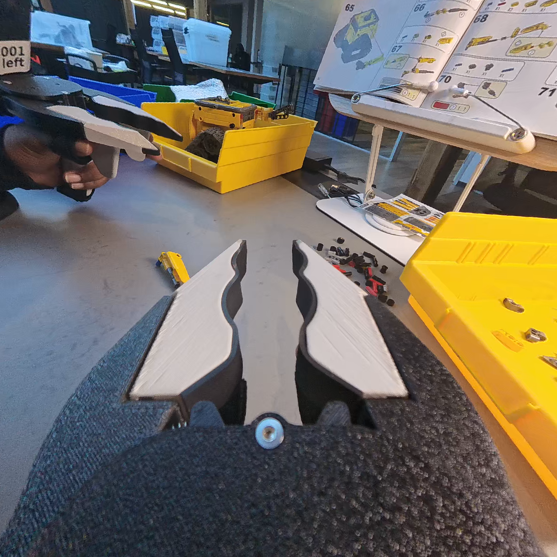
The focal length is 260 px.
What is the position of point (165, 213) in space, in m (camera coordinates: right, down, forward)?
(-0.162, -0.095, 0.359)

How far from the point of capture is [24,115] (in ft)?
0.722

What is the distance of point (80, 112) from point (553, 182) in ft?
7.974

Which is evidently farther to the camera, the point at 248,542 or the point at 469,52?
the point at 469,52

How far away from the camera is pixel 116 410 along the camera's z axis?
2.34 inches

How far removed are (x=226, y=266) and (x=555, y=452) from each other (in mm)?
206

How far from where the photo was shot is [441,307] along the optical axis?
22.1 centimetres

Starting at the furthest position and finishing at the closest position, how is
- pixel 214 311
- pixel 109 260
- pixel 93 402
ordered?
pixel 109 260, pixel 214 311, pixel 93 402

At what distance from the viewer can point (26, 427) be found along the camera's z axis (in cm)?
15.1

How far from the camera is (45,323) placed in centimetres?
20.2

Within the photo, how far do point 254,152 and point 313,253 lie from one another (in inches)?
15.08

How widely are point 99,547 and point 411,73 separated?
427mm

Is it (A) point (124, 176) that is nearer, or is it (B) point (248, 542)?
(B) point (248, 542)

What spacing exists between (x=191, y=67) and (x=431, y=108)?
3.787m

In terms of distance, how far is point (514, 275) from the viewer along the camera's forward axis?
0.954 ft

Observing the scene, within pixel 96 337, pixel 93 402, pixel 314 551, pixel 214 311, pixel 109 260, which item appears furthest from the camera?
pixel 109 260

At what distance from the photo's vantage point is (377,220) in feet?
1.368

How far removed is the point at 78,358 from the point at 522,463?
0.316 meters

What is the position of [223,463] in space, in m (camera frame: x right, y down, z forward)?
(-0.010, 0.034, 0.049)

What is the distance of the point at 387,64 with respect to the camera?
315 millimetres

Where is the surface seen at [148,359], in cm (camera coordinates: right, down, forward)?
(-3.6, 2.2, 7.1)

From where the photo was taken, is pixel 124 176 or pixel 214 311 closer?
pixel 214 311

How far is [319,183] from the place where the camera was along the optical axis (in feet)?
1.811
